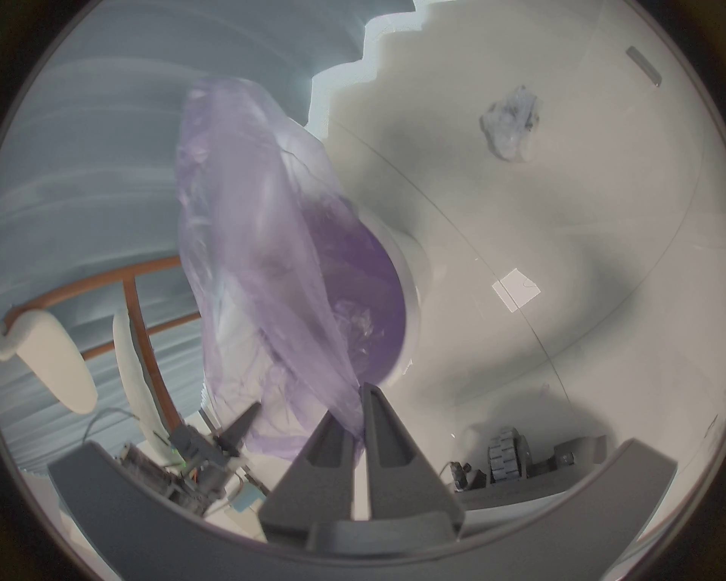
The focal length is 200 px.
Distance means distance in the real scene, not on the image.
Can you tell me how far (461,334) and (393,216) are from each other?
10.25 inches

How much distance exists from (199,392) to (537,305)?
7.792ft

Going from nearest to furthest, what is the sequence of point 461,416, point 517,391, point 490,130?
point 490,130
point 517,391
point 461,416

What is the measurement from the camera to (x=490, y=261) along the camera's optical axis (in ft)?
0.973

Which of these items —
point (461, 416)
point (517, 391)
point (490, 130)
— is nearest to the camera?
point (490, 130)

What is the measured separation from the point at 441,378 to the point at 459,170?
1.347ft

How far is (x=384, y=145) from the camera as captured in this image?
32.6 centimetres

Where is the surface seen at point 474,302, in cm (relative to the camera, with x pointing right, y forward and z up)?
(20.3, 32.6, -2.1)

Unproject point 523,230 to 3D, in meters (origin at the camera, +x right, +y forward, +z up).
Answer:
(0.264, 0.258, 0.098)

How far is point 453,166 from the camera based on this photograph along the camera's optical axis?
284mm

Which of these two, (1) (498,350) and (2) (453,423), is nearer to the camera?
(1) (498,350)

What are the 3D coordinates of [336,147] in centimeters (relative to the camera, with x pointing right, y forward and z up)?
(-5.8, 37.3, 31.5)

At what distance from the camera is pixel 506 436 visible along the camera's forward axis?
11.52 inches

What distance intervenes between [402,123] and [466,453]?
78.3 cm

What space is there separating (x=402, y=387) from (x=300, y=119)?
68.0 centimetres

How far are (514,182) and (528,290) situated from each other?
182 mm

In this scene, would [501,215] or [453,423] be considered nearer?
[501,215]

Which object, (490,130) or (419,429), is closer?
(490,130)

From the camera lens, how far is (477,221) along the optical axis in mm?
291

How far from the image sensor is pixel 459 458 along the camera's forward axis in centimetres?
40.2

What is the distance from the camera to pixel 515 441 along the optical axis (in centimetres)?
28.8

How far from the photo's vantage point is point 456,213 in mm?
305

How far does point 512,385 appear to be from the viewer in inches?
12.45
